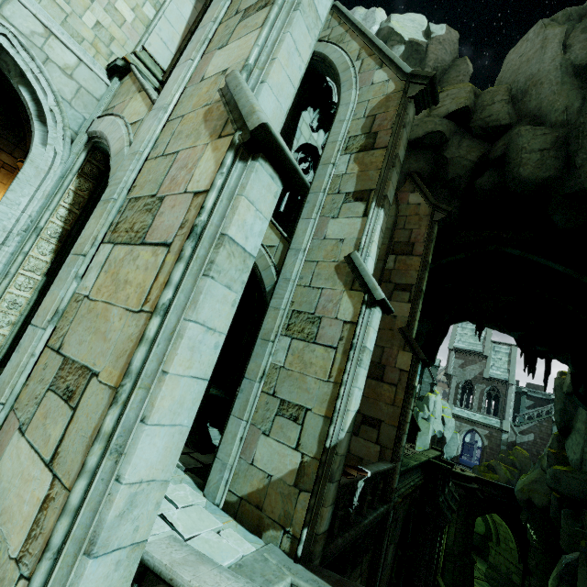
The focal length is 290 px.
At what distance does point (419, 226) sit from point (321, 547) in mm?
11641

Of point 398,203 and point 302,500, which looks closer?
point 302,500

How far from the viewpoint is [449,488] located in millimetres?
22969

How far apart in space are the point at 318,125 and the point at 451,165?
6.43m

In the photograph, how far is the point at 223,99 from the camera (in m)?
3.37

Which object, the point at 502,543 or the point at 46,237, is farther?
the point at 502,543

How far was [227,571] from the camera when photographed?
7.63 feet

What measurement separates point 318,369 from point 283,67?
5.11 m

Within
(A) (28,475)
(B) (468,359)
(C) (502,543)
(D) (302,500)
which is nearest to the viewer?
(A) (28,475)

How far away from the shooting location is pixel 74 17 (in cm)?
642

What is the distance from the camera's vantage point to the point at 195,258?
102 inches

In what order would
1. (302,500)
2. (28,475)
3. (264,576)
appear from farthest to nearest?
(302,500) > (264,576) > (28,475)

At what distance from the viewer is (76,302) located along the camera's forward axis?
3.39 metres

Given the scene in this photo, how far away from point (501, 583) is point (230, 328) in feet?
121

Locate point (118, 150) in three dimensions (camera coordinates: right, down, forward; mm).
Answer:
(-2860, -2335, 4805)

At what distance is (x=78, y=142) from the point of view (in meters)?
6.37

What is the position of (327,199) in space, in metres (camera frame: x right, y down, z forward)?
(0.93, -2.54, 7.92)

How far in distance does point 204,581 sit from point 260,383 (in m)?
4.49

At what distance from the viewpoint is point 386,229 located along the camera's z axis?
13.4 metres

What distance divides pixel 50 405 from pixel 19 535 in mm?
975

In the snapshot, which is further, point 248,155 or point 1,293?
point 1,293

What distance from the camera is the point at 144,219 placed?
334 centimetres

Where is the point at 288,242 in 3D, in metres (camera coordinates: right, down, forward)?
(-0.14, -1.39, 8.02)
